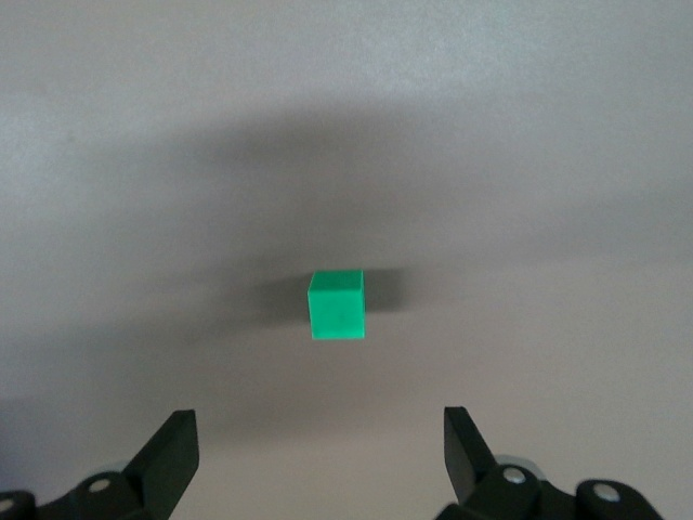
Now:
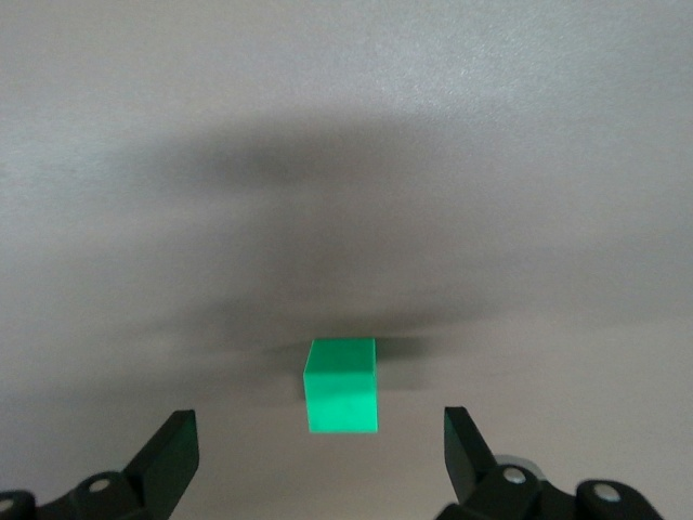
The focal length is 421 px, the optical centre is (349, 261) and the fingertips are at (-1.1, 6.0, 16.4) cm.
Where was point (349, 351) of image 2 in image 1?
[344, 278]
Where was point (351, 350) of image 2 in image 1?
[345, 277]
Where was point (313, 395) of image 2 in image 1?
[315, 308]
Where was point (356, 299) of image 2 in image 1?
[351, 239]
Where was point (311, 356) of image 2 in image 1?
[313, 281]
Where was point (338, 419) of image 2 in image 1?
[334, 328]
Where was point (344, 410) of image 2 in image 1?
[339, 320]
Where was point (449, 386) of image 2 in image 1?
[430, 309]
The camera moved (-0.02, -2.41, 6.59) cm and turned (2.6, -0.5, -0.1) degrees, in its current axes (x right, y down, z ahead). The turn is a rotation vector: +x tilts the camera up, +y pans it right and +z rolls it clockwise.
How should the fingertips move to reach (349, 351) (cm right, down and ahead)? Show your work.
In image 1: (344, 278)
Lens distortion: small
Without the rotation = (344, 278) rotated by (-2.6, 0.5, 0.1) degrees = (348, 297)
Disparity in y = 297 - 351 = -54 px
Pixels from centre = 297 - 261 = 36 px
Depth = (focal length * move down - pixels from centre * move ahead) / disparity = (421 * (-2.41) - 36 * 6.59) / (-54) = (-1014.61 - 237.24) / (-54) = -1251.85 / (-54) = 23.2 cm
Right of the camera = (x - centre x) * depth / focal length = (349 - 349) * 23.2 / 421 = 0.0 cm
Down from the camera = (y - centre y) * depth / focal length = (351 - 261) * 23.2 / 421 = 5.0 cm
Offset = (right, down, depth) - fingertips = (0.0, 5.0, 23.2) - (-1.1, 6.0, 16.4) = (1.1, -1.0, 6.8) cm
If I closed now, would that point be between the fingertips? no
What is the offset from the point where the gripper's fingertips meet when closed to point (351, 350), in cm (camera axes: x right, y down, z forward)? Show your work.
In image 1: (345, 277)
Lens distortion: small
Without the rotation = (345, 277) rotated by (-2.6, 0.5, 0.1) degrees = (349, 296)
Disparity in y = 296 - 350 = -54 px
Pixels from centre = 296 - 261 = 35 px
Depth = (focal length * move down - pixels from centre * move ahead) / disparity = (421 * (-2.41) - 35 * 6.59) / (-54) = (-1014.61 - 230.65) / (-54) = -1245.26 / (-54) = 23.1 cm
Right of the camera = (x - centre x) * depth / focal length = (351 - 349) * 23.1 / 421 = 0.1 cm
Down from the camera = (y - centre y) * depth / focal length = (350 - 261) * 23.1 / 421 = 4.9 cm
Offset = (right, down, depth) - fingertips = (0.1, 4.9, 23.1) - (-1.1, 6.0, 16.4) = (1.2, -1.1, 6.7) cm
If I closed now, would that point be between the fingertips? no
